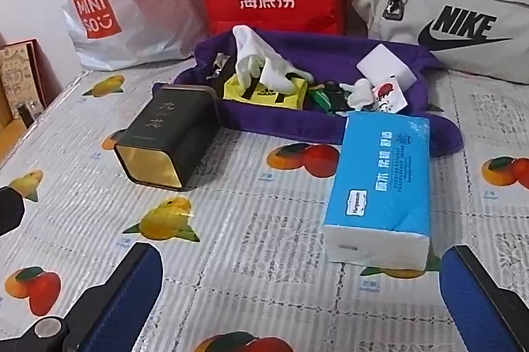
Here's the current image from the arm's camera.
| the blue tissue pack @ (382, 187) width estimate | 8.6 centimetres |
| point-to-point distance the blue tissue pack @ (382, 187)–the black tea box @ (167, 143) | 22.2 centimetres |
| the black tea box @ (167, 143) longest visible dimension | 14.0 centimetres |
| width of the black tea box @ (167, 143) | 9.2 centimetres |
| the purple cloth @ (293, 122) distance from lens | 46.2 centimetres |
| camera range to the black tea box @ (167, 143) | 39.0 centimetres |
